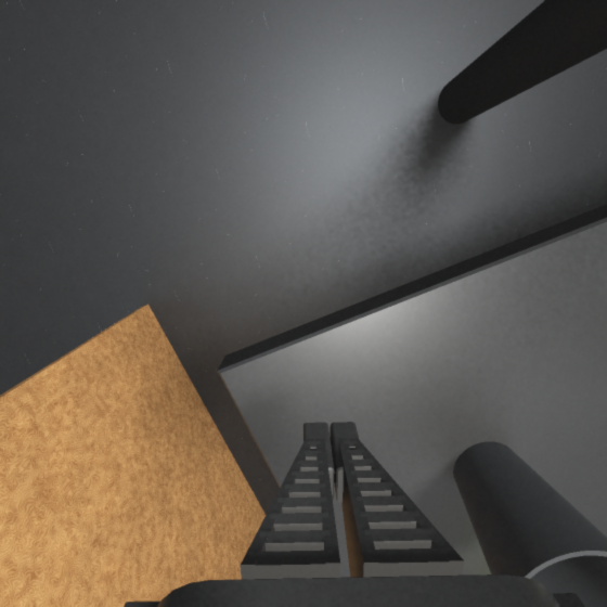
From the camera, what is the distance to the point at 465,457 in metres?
0.26

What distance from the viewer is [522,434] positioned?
260 millimetres

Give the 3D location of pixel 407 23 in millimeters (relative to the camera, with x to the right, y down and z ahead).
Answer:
(214, -579, 732)

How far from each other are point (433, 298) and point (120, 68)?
86.5 centimetres

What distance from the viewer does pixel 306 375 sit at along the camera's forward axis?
24.7cm

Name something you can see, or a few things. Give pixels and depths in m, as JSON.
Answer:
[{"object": "cup", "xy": [530, 525], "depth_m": 0.189}]

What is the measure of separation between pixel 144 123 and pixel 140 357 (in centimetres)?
51.8

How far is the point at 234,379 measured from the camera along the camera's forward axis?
249mm

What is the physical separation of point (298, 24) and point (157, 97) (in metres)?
0.34

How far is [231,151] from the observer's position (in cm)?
79.9

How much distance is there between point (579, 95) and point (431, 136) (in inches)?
12.64

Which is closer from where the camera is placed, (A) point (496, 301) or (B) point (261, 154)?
(A) point (496, 301)

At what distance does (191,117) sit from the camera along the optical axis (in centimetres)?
78.1

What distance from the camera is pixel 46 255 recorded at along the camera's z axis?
86.4 cm

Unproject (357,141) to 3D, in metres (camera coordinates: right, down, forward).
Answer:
(0.120, -0.363, 0.793)

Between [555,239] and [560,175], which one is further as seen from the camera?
[560,175]

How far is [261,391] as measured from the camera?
9.88 inches

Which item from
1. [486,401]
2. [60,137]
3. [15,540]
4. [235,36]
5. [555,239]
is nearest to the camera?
[555,239]
